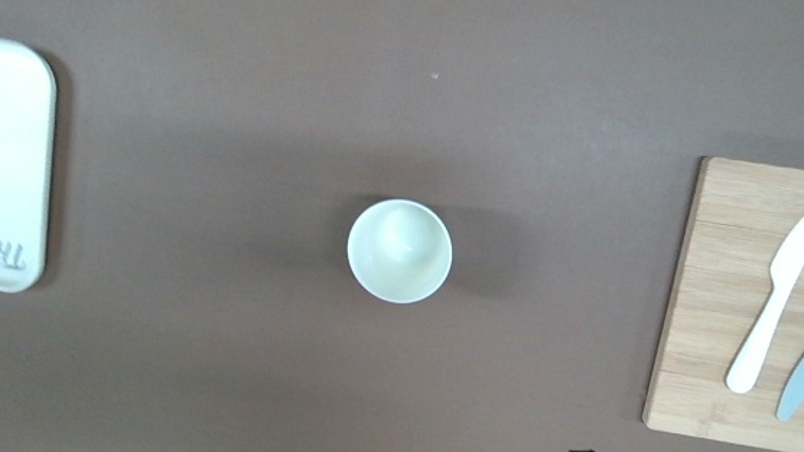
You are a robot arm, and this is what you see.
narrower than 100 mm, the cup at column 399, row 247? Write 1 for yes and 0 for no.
1

